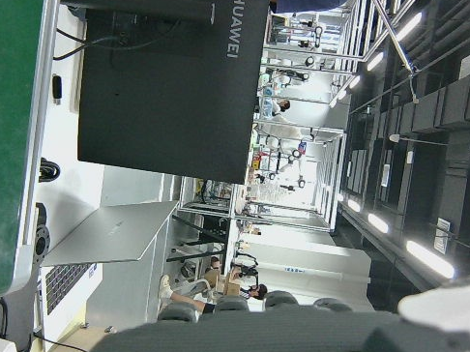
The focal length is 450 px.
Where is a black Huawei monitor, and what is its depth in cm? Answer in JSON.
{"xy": [176, 61], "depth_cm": 79.3}
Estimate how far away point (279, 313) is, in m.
0.112
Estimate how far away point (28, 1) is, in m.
0.325
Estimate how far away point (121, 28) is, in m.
0.789
